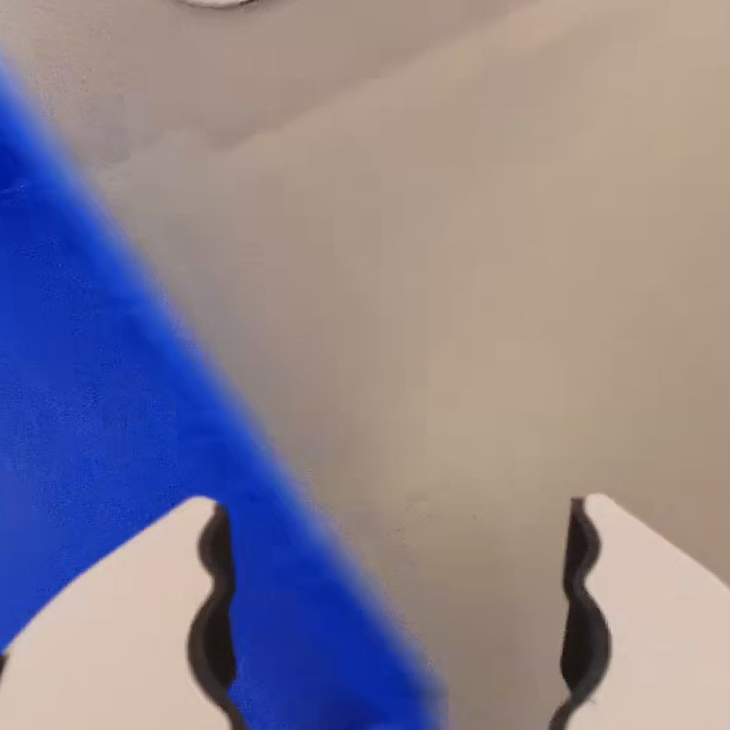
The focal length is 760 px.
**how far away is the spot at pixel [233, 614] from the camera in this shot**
approximately 0.256 meters

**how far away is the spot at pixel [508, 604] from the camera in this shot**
approximately 0.251 meters

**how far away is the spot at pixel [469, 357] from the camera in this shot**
approximately 0.301 meters

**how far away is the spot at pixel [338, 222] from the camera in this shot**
approximately 0.336 meters

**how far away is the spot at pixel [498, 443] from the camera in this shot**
approximately 0.282 meters

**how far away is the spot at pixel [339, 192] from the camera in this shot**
approximately 0.343 meters

